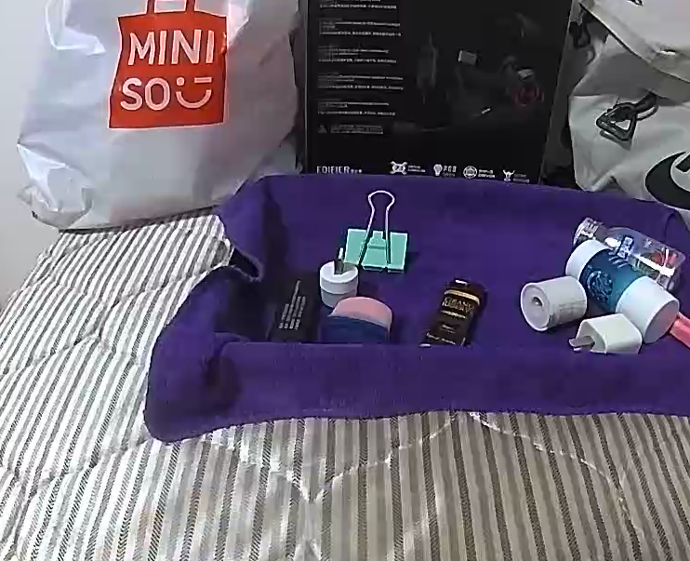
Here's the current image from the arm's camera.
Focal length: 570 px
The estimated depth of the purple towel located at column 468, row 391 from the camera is 275 millimeters.
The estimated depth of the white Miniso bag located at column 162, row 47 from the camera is 371 millimeters.
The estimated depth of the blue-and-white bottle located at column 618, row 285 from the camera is 328 millimeters.
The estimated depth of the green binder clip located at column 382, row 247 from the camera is 385 millimeters.
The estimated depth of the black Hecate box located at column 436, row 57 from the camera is 440 millimeters.
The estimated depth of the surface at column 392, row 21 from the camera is 425 millimeters.
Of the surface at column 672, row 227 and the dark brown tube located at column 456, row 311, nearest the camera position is the dark brown tube located at column 456, row 311.
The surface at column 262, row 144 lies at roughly 458 millimeters from the camera.
